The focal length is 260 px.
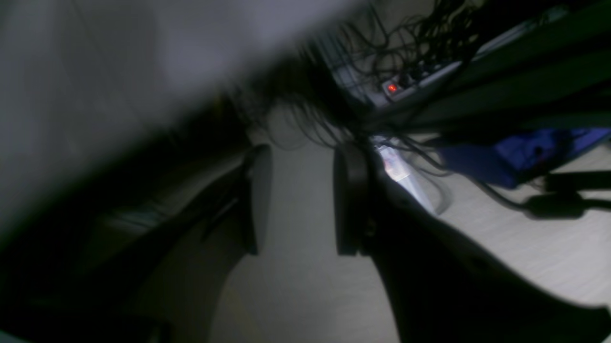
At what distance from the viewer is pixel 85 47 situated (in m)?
0.155
